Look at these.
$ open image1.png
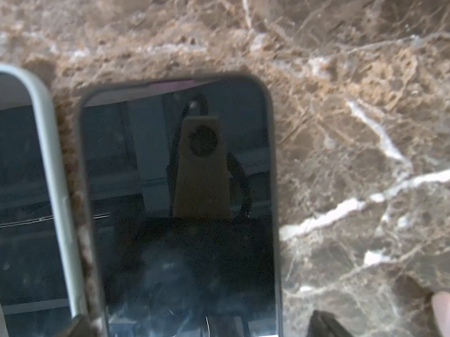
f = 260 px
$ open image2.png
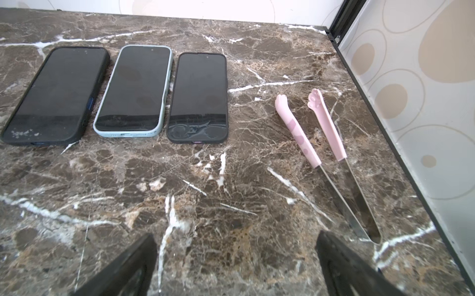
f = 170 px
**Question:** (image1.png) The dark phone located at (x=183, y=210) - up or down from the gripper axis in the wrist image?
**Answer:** Seen from the hand camera, aiming at the dark phone located at (x=183, y=210) calls for a shift up.

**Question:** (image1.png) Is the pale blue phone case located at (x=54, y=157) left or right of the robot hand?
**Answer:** The pale blue phone case located at (x=54, y=157) is positioned to the gripper's left.

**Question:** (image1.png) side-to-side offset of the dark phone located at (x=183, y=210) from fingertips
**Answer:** The sideways correction needed to align the end effector with the dark phone located at (x=183, y=210) is 0.6 centimetres left.

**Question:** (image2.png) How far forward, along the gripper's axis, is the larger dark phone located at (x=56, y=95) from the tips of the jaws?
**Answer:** Depth-wise, along the approach, the larger dark phone located at (x=56, y=95) lies in front of the fingers by 15.0 centimetres.

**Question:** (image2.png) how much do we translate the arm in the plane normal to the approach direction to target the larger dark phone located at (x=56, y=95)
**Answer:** In the plane perpendicular to the gripper's axis, the tool must move to align with the larger dark phone located at (x=56, y=95) by 22.1 centimetres left and 4.9 centimetres up.

